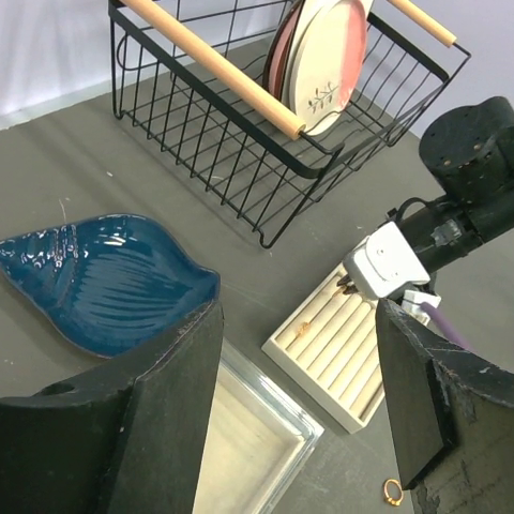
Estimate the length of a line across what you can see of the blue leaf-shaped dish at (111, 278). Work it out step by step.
Actual size ≈ 14.3 cm
Edge pixels: (51, 321), (151, 220)
Size in the image = √((151 − 51)² + (321 − 220)²) = 142 px
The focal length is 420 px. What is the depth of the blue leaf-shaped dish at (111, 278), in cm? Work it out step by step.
Depth = focal length × actual size ÷ size in the image = 420 × 14.3 ÷ 142 = 42.3 cm
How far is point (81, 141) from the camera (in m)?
0.52
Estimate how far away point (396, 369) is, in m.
0.12
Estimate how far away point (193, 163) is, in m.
0.55
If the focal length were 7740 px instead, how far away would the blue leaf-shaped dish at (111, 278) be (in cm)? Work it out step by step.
Depth = focal length × actual size ÷ size in the image = 7740 × 14.3 ÷ 142 = 779.5 cm
